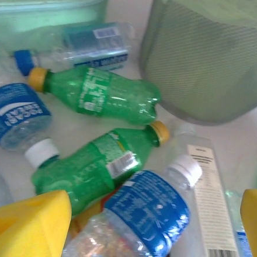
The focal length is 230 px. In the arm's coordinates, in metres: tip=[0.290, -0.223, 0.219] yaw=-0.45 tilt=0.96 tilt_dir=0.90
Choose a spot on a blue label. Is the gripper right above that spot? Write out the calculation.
Blue label: pixel (149, 210)
Spot straight below the gripper: (119, 216)
Error right in the picture ≈ 0.021 m
Error up in the picture ≈ 0.005 m
Picture right, in the arm's axes = (cos(yaw), sin(yaw)) = (cos(-0.45), sin(-0.45)) = (0.900, -0.435)
Picture up, in the arm's axes = (-sin(yaw), cos(yaw)) = (0.435, 0.900)
Move = error right × picture right + error up × picture up = 0.021 × (0.900, -0.435) + 0.005 × (0.435, 0.900) = (0.021, -0.005) m
Goal = tip + move = (0.290, -0.223) + (0.021, -0.005) = (0.311, -0.228) m
Distance to move = √(0.021² + (-0.005)²) = 0.022 m
Lined up (within 0.02 m)? 0.022 ≥ 0.02, so no
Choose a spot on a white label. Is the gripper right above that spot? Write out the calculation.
White label: pixel (206, 193)
Spot straight below the gripper: (119, 216)
Error right in the picture ≈ 0.093 m
Error up in the picture ≈ 0.026 m
Picture right, in the arm's axes = (cos(yaw), sin(yaw)) = (cos(-0.45), sin(-0.45)) = (0.900, -0.435)
Picture up, in the arm's axes = (-sin(yaw), cos(yaw)) = (0.435, 0.900)
Move = error right × picture right + error up × picture up = 0.093 × (0.900, -0.435) + 0.026 × (0.435, 0.900) = (0.095, -0.017) m
Goal = tip + move = (0.290, -0.223) + (0.095, -0.017) = (0.385, -0.240) m
Distance to move = √(0.095² + (-0.017)²) = 0.097 m
Lined up (within 0.02 m)? 0.097 ≥ 0.02, so no
